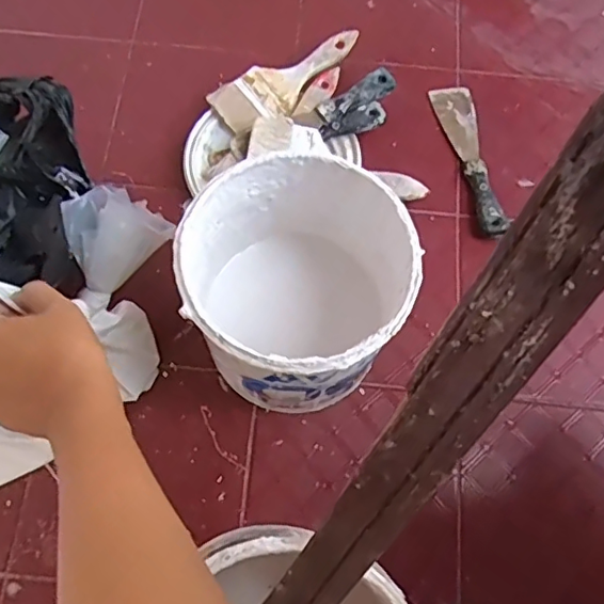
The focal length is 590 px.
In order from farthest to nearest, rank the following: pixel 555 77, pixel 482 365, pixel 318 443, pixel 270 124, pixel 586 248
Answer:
pixel 555 77
pixel 270 124
pixel 318 443
pixel 482 365
pixel 586 248

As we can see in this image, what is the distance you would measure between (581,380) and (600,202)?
0.449 meters

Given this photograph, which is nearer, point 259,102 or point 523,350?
point 523,350

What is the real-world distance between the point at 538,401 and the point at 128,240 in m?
0.430

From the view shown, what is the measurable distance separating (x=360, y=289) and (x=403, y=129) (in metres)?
0.219

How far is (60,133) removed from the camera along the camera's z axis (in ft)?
1.868

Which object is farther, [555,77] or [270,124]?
[555,77]

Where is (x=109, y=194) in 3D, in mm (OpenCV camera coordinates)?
(-184, -102, 568)

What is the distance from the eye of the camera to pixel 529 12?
78.1 centimetres

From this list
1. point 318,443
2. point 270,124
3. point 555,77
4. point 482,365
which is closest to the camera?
point 482,365

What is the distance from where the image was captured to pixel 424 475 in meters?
0.278

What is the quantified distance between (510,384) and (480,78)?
601mm

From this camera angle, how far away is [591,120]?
0.205 m

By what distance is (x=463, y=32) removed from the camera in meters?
0.770

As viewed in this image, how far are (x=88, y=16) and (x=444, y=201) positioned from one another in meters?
0.526

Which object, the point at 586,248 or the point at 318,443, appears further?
the point at 318,443

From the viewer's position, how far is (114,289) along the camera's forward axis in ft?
1.916

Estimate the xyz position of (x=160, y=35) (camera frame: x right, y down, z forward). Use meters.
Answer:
(-0.184, -0.347, 0.774)

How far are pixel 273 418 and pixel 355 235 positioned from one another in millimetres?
195

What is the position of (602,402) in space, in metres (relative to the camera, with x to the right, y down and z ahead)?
(0.304, 0.102, 0.601)

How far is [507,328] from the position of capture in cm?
24.0

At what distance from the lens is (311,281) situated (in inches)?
23.18

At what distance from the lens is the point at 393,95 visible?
68.8 centimetres
